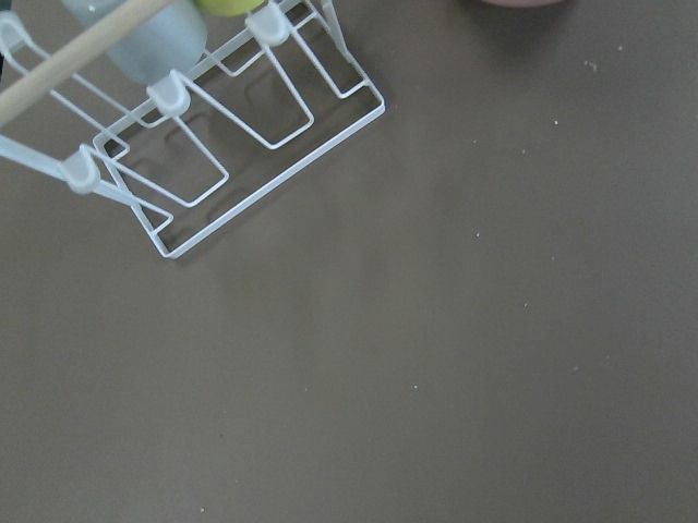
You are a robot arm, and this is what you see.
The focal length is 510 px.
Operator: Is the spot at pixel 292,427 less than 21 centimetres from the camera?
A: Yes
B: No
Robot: B
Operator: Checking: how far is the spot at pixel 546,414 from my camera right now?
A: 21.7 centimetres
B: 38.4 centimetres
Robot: B
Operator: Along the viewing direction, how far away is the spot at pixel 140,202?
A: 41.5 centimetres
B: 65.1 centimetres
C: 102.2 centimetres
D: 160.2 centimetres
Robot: A
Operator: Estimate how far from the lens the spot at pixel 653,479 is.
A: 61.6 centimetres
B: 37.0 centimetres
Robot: B
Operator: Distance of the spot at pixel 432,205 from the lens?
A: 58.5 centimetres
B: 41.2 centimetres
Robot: B
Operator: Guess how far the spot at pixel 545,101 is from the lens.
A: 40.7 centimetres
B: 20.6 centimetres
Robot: A
